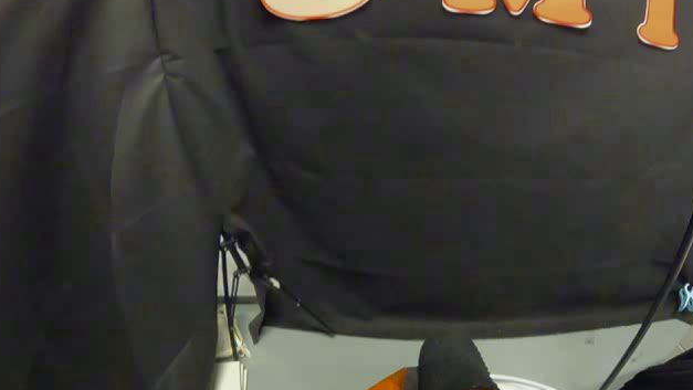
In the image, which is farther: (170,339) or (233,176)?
(233,176)

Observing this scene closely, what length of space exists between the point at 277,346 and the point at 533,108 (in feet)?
3.311

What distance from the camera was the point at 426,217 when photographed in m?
0.841

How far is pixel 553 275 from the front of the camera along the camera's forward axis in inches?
34.12

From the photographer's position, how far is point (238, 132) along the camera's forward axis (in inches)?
33.55

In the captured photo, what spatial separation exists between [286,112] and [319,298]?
23.85 inches

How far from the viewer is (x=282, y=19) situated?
715 millimetres

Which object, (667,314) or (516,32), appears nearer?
(516,32)

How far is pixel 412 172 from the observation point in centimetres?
80.0

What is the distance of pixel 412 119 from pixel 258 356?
853 mm

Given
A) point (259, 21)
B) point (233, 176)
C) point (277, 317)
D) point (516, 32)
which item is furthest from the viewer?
point (277, 317)

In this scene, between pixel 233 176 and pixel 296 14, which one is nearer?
pixel 296 14

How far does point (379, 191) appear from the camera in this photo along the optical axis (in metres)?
0.833

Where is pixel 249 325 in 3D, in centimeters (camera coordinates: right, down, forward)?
(-31.1, 43.4, 97.8)

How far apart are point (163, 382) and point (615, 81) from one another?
4.438ft

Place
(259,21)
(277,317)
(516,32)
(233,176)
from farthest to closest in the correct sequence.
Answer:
(277,317) > (233,176) > (259,21) > (516,32)

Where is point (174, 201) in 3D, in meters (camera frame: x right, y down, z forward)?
(-0.425, 0.013, 0.793)

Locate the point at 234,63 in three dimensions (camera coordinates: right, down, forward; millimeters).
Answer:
(-285, -357, 780)

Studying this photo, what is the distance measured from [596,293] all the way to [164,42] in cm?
148.1

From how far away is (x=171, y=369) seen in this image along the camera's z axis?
2.265 feet

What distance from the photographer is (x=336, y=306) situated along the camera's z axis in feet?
3.342

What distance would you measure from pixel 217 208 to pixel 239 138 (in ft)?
0.707

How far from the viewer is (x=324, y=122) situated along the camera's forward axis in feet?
2.592
